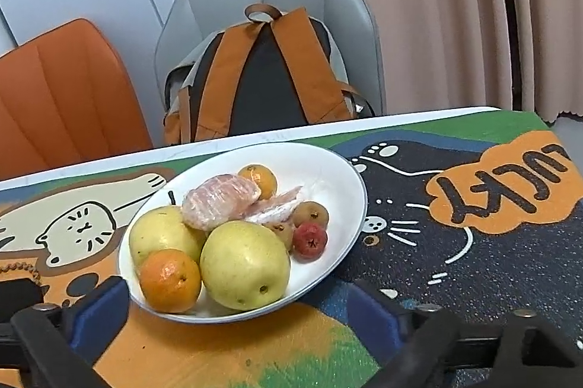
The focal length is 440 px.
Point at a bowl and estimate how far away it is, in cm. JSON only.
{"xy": [343, 167], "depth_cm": 35.4}
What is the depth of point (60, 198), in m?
0.566
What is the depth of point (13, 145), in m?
1.095
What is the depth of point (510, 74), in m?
1.330
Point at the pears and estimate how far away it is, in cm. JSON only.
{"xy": [245, 265], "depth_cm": 26.8}
